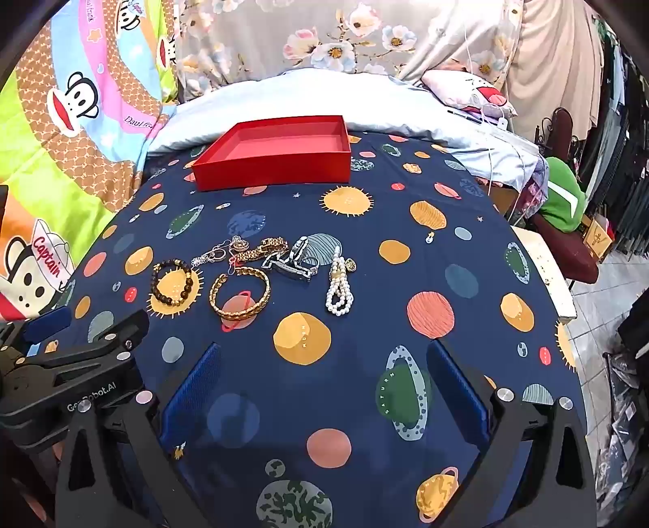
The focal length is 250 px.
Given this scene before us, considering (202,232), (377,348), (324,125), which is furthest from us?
(324,125)

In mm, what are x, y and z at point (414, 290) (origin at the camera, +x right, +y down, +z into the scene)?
(85, 16, 230)

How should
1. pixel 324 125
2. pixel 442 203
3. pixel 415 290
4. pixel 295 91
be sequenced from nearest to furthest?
1. pixel 415 290
2. pixel 442 203
3. pixel 324 125
4. pixel 295 91

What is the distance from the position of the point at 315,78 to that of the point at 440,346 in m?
1.279

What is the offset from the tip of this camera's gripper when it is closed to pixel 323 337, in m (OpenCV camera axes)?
(-0.003, 0.016, 0.072)

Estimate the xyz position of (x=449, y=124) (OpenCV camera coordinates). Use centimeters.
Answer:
(35.1, -42.3, 56.1)

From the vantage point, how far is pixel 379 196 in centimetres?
33.4

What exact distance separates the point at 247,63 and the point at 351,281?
4.382ft

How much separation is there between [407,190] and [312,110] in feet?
1.350

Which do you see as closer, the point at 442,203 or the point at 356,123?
the point at 442,203

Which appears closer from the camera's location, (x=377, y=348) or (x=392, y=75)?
(x=377, y=348)

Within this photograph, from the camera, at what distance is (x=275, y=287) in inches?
9.30

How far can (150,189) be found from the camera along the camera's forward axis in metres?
0.396

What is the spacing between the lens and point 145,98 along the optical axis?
21.21 inches

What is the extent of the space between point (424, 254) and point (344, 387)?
0.545ft

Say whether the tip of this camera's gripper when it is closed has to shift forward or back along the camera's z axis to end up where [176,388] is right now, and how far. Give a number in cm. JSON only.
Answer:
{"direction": "back", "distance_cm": 6.0}

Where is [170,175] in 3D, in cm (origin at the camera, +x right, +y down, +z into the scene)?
(-32.8, -20.7, 42.7)

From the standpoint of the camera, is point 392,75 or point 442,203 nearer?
point 442,203

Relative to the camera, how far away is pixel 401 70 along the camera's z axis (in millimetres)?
937

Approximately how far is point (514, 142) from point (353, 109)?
52.0 centimetres

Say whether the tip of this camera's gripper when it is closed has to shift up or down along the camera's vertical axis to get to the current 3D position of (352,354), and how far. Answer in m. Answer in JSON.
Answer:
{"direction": "down", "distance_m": 0.027}

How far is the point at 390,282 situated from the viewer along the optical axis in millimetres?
237

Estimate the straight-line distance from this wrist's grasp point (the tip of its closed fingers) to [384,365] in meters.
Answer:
0.079

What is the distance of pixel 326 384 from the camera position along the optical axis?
6.90 inches

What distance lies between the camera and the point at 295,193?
0.339 metres

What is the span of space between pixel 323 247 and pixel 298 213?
2.69 inches

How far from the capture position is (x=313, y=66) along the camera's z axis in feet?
3.144
